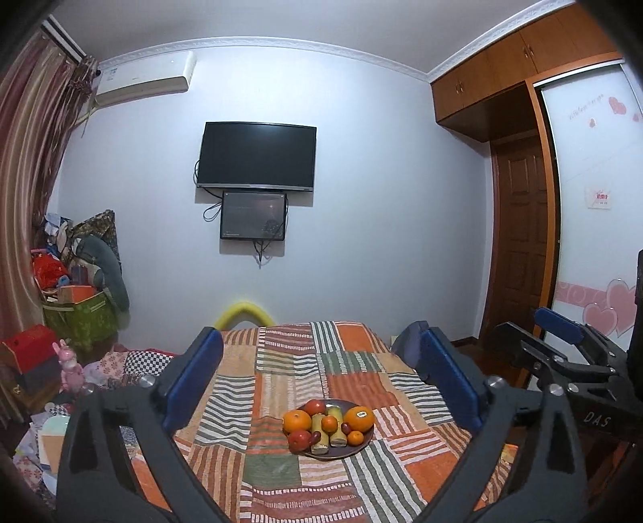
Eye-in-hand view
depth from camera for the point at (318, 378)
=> 67 cm
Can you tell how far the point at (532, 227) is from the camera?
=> 147 cm
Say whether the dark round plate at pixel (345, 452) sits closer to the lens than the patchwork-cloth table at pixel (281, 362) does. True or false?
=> True
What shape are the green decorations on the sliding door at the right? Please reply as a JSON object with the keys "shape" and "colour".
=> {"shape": "heart", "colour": "pink, not green"}
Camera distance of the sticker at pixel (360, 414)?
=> 44 cm
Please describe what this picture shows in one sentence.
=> The picture shows a room viewed between black and blue robotic gripper parts, with a plate of fruit on a patchwork cloth in front of a pale wall that has screens mounted on it.
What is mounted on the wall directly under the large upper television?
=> A smaller black rectangular panel.
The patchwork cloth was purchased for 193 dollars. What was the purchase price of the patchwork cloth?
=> The patchwork cloth was purchased for 193 dollars.
